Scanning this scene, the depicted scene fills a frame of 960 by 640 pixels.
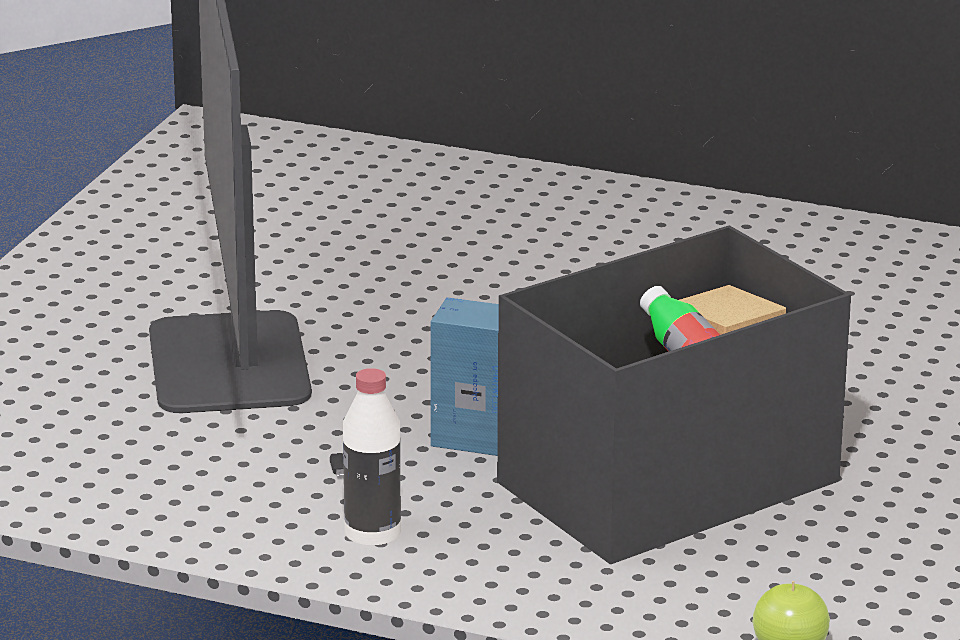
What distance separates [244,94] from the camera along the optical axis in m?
4.21

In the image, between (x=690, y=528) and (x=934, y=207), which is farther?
(x=934, y=207)

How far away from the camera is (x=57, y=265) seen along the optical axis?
3816mm

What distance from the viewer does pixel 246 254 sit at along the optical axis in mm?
3504

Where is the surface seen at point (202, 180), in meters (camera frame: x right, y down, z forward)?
(-0.351, -0.176, 4.035)

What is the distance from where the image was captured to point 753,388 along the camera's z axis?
323.3 cm

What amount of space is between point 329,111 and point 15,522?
3.460ft

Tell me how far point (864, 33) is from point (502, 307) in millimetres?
817

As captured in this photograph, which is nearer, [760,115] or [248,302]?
[248,302]

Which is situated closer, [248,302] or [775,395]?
[775,395]

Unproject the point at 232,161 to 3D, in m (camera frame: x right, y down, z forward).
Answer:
(-0.248, -0.159, 3.206)

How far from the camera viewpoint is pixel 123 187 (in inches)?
158.09

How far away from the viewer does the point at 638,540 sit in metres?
3.22

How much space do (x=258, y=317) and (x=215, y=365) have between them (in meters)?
0.12

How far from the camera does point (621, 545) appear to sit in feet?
10.53

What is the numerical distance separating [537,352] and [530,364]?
0.02 m

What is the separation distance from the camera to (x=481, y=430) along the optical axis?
3.40m
